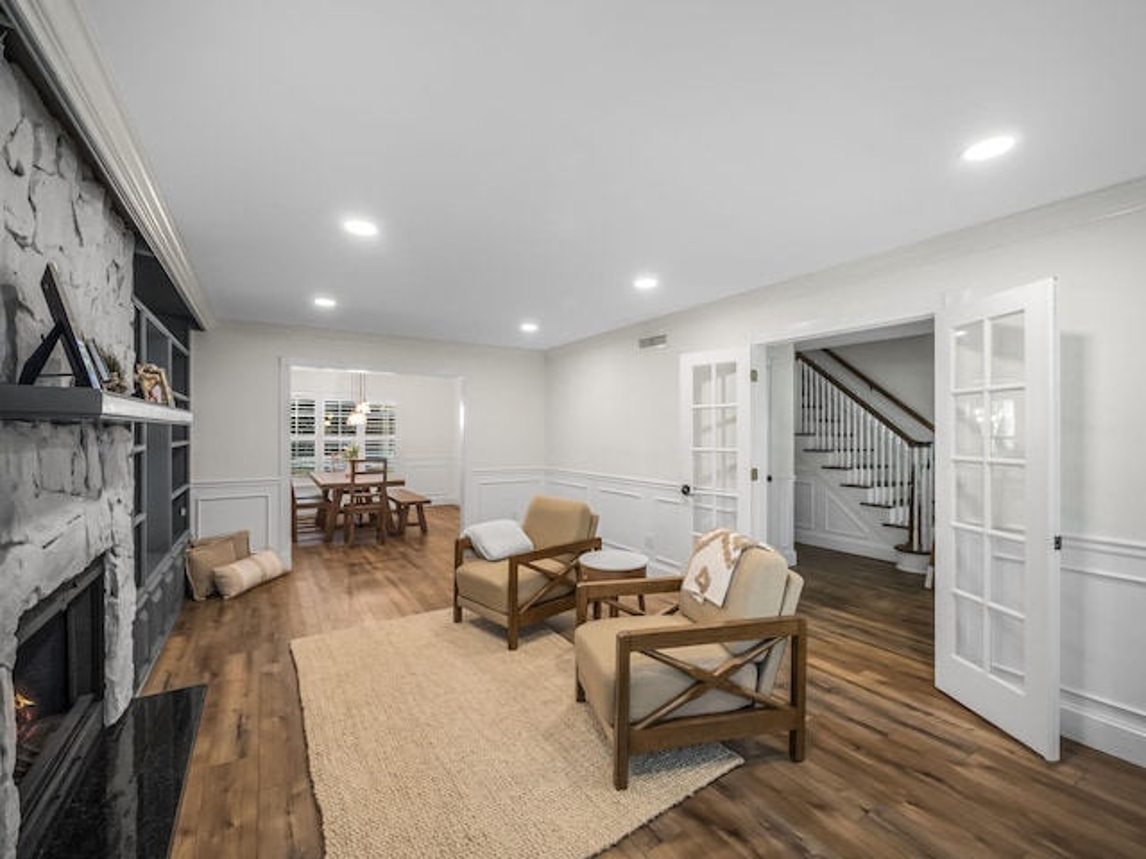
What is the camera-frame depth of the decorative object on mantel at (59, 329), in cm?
143.7
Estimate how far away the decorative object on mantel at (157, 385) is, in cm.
257.0
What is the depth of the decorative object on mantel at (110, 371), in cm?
199.8
